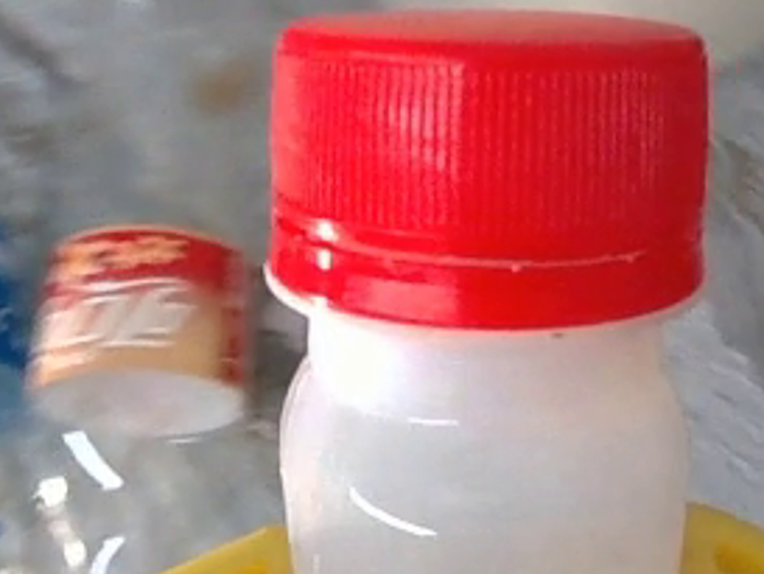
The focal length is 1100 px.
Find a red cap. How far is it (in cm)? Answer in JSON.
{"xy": [482, 169], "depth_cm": 6.3}
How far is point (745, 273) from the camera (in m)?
0.326
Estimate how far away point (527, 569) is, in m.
0.065
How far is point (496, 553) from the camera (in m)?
0.065
